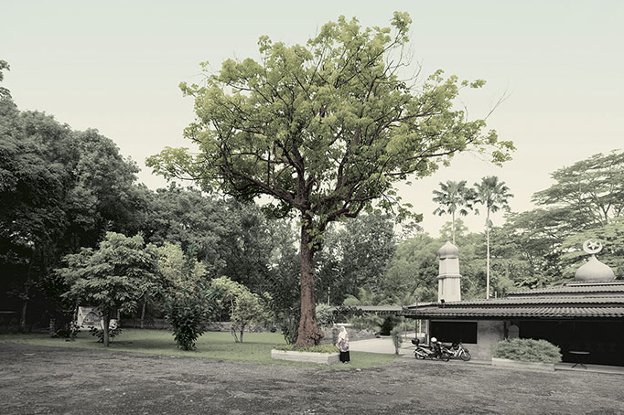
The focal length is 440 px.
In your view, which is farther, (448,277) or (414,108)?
(448,277)

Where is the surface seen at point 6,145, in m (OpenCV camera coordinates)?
(-16.32, -3.31, 23.16)

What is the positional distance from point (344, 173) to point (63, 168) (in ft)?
57.9

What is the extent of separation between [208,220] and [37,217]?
1818 centimetres

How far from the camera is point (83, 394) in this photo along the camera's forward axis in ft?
35.6

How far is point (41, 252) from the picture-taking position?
28212 mm

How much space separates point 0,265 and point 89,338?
312 inches

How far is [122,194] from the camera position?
30.7 m

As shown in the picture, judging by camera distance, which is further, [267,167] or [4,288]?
[4,288]

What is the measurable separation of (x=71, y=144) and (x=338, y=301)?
1328 inches

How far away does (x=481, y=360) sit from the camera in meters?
22.7

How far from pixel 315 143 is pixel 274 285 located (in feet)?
26.4

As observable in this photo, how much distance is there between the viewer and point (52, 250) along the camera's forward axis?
2872cm

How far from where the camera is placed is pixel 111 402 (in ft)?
33.1

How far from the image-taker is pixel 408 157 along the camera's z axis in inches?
805

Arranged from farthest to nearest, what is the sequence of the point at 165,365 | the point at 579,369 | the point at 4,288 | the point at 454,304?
the point at 4,288
the point at 454,304
the point at 579,369
the point at 165,365

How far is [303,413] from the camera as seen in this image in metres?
9.71

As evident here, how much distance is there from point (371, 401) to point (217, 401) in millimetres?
3862

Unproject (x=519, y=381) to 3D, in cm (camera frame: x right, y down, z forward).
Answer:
(726, 611, 1584)

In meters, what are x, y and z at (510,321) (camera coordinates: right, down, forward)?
(10.11, 5.81, 23.03)

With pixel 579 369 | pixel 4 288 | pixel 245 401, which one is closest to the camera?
pixel 245 401

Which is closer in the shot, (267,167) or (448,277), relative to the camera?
(267,167)

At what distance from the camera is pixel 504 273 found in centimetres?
5597
